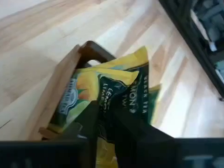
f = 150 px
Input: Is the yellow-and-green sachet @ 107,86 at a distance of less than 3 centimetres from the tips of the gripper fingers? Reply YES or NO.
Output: YES
